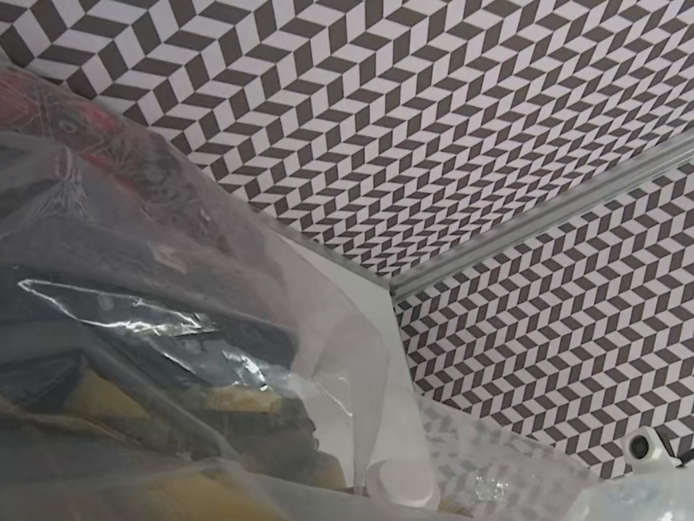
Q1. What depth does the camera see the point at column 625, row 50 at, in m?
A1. 0.625 m, roughly.

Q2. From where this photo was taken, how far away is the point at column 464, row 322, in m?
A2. 0.904 m from the camera.

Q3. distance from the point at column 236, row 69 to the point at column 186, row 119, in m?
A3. Estimated: 0.075 m.

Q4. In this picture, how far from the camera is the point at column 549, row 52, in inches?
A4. About 23.9 in.

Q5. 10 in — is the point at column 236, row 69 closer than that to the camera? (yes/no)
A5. No

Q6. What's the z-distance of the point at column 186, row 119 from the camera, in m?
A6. It's roughly 0.582 m from the lens.

